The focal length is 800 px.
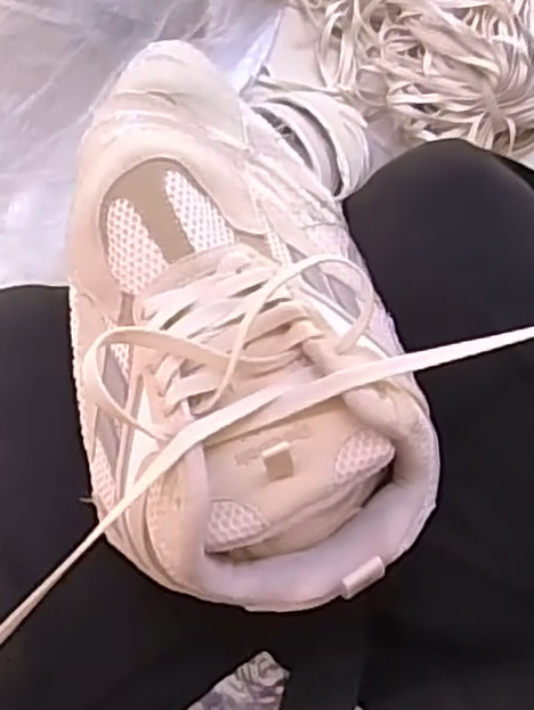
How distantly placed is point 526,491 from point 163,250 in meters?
0.19

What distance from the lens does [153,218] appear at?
0.34 metres

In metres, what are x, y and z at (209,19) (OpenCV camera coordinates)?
(-0.054, -0.311, 0.727)

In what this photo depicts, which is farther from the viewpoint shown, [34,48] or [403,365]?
[34,48]

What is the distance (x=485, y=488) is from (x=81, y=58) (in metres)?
0.45

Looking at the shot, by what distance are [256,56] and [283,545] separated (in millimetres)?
650

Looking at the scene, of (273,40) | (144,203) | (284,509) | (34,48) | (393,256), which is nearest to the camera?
(284,509)

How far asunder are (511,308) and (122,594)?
212 millimetres

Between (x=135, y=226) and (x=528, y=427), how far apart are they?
0.19m

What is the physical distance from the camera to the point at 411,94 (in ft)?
2.53

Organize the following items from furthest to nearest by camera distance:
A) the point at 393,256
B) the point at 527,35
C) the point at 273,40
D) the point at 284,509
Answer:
the point at 273,40 → the point at 527,35 → the point at 393,256 → the point at 284,509

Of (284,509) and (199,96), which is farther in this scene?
(199,96)

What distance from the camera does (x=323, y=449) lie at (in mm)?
306

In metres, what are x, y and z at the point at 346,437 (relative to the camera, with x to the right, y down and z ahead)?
(0.030, 0.031, 0.306)

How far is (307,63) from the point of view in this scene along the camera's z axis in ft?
2.76

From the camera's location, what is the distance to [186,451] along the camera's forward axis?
292 mm

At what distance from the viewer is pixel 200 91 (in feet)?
1.43

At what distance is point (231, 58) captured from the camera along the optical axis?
2.702ft

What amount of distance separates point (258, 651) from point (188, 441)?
13.4 centimetres

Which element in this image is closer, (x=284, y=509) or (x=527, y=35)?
(x=284, y=509)

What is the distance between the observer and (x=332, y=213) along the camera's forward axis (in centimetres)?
43.6

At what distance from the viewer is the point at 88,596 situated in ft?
1.16

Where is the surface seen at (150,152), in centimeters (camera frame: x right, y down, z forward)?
(-5.1, -8.9, 34.7)
